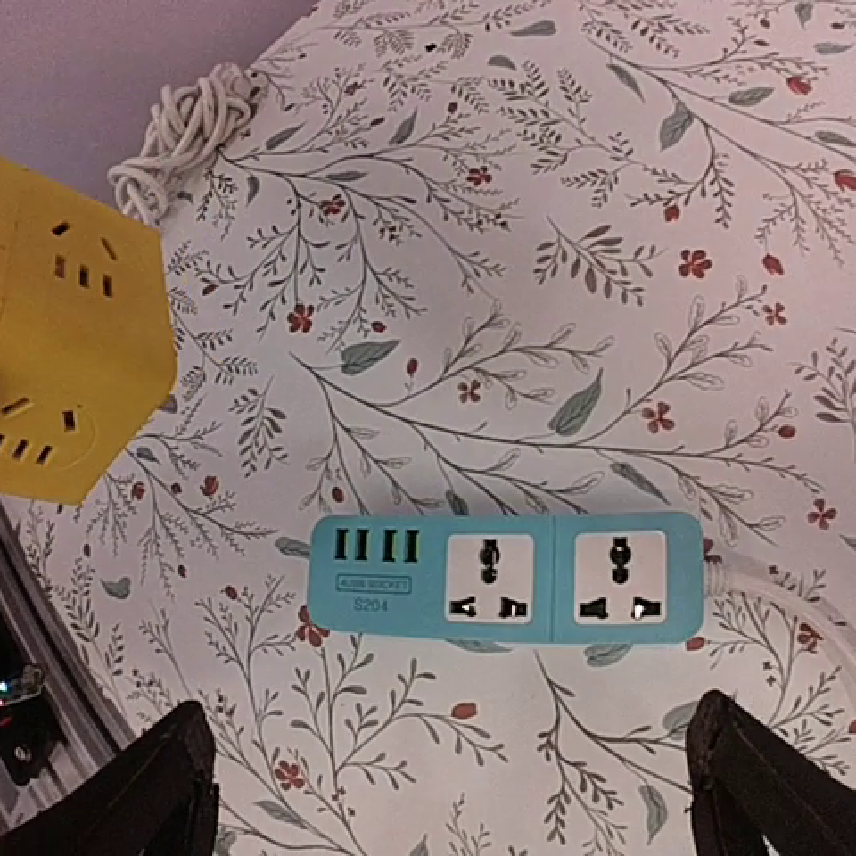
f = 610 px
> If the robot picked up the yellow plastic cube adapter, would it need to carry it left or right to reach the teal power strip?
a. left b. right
b
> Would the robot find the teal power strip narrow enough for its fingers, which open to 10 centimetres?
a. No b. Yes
b
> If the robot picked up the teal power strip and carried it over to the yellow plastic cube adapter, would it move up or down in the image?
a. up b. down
a
